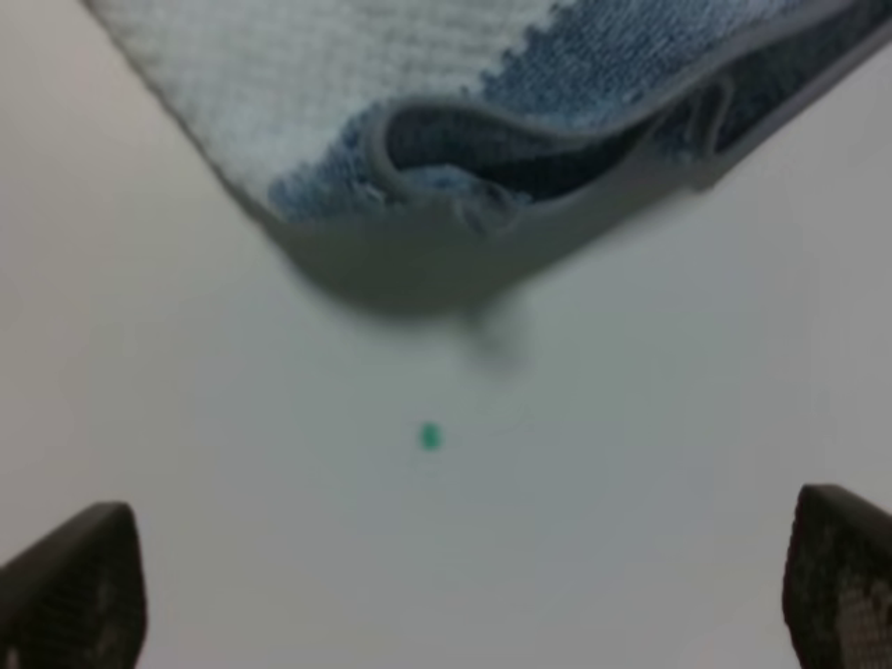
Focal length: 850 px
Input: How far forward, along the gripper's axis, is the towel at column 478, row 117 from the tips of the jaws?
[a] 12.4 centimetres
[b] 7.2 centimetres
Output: a
